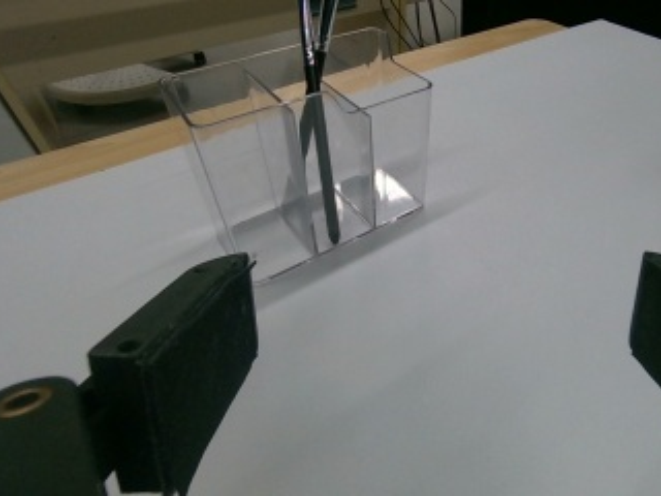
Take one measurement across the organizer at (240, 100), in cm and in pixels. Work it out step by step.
Actual size ≈ 11.4 cm
Edges: (281, 49), (355, 238)
Size in the image = sqrt((355 - 281)^2 + (238 - 49)^2) = 203 px
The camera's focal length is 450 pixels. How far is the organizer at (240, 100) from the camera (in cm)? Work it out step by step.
Distance from the camera = focal length * actual size / size in the image = 450 * 11.4 / 203 = 25.3 cm
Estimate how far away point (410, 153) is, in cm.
26.4
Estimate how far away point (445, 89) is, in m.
0.432
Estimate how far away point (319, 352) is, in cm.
22.3
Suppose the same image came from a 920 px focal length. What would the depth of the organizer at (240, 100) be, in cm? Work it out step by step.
Distance from the camera = focal length * actual size / size in the image = 920 * 11.4 / 203 = 51.7 cm
